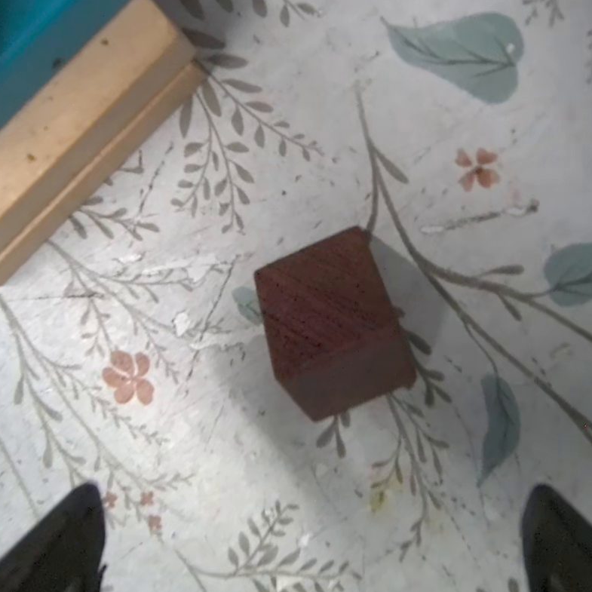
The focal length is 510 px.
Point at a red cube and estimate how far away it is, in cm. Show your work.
Location: (333, 326)
Edges: (302, 250), (357, 404)
Size in the image = √((357 − 302)² + (404 − 250)²) = 164 px
True size ≈ 3.8 cm
Distance from the camera = focal length × true size ÷ size in the image = 510 × 3.8 ÷ 164 = 11.8 cm
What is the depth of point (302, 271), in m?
0.12
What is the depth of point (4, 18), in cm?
8.2
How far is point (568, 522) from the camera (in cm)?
8.2
